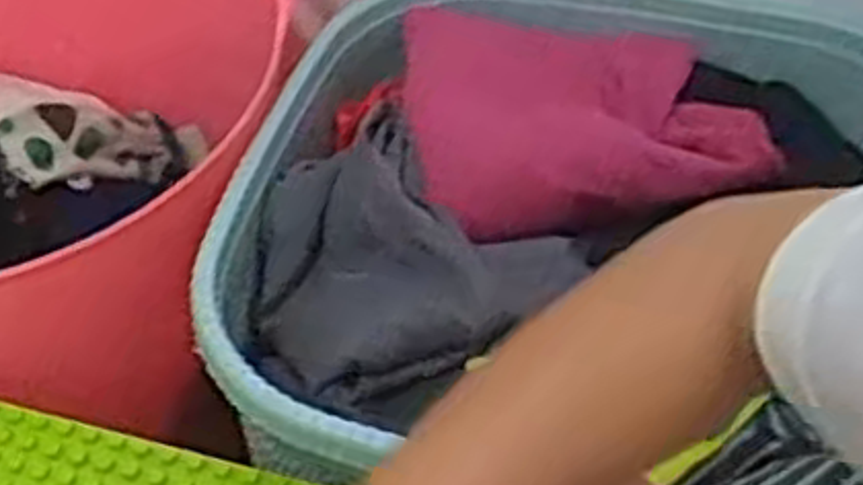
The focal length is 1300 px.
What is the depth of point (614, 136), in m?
0.775
